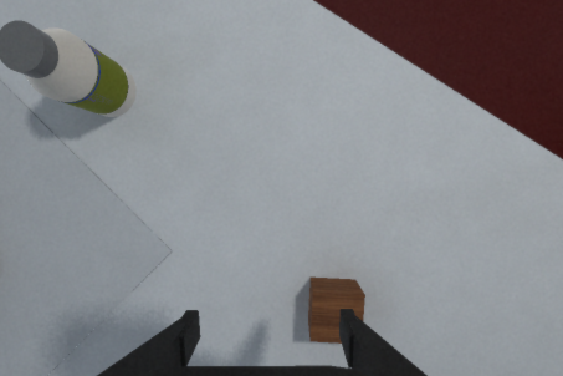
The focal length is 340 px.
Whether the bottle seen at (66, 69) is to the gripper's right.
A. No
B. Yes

A. No

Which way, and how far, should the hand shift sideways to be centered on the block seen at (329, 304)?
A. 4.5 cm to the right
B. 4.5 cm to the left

A. 4.5 cm to the right

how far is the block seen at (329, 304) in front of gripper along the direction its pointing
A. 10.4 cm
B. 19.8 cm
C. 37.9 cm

A. 10.4 cm

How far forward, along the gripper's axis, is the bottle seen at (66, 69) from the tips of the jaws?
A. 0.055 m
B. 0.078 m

B. 0.078 m

